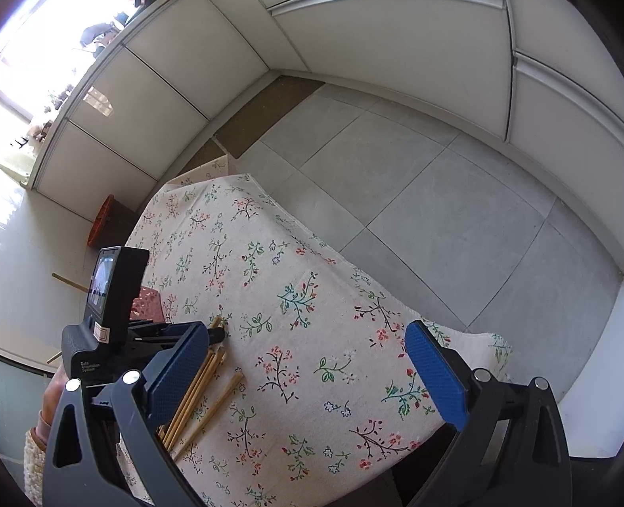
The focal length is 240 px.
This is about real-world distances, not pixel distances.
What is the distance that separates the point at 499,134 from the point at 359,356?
19.87 inches

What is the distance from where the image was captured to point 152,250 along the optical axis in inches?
16.52

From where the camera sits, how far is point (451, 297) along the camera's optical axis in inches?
15.59

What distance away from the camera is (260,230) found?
0.29 meters

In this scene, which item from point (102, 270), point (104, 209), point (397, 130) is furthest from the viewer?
point (104, 209)

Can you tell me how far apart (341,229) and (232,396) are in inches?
16.60

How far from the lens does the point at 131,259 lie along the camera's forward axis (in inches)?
6.02

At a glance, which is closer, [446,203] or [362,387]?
[362,387]

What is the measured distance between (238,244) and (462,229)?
419 mm

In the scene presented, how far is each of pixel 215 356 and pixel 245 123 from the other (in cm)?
104.1

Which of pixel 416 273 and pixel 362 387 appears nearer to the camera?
pixel 362 387

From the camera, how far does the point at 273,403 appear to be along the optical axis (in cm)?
20.4

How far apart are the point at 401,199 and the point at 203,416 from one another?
1.778 feet

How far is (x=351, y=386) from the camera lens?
0.18m

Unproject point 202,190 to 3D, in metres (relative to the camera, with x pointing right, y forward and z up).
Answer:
(-0.196, 0.399, 0.114)

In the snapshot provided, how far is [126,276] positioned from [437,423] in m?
0.27

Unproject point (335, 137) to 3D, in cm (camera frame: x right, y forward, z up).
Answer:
(7.4, 68.0, 35.1)

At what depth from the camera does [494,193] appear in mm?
410

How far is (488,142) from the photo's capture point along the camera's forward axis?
0.42 m

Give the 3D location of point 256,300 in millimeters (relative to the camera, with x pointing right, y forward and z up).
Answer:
(-60, 257, -51)

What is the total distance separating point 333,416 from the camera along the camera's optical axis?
0.579 ft

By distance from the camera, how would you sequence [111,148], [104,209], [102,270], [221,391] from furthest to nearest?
[104,209], [111,148], [221,391], [102,270]

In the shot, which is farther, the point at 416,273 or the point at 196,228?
the point at 416,273
